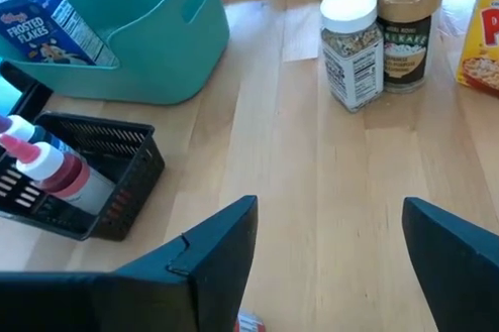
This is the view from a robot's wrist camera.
[request] To bring the black bin located at (115, 144) over to the white cap located at (348, 7), does the robot need to move it down or up in the image? Format: JSON
[reply] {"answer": "up"}
[request] Can you say whether moving the gripper left would take it away from the white cap located at (348, 7)? Format: JSON
[reply] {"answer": true}
[request] Which direction, right or left, gets the blue cereal box located at (27, 10) over to the white cap located at (348, 7)? Format: JSON
[reply] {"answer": "right"}
[request] Is the gripper situated to the left of the black bin located at (115, 144)? Format: JSON
[reply] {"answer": false}
[request] Looking at the picture, are the fingertips to the right or to the left of the bottle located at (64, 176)? Format: JSON
[reply] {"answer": "right"}
[request] Compared to the blue cereal box located at (27, 10), which way vertically is the bottle in the image, down or up? Format: JSON
[reply] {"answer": "down"}
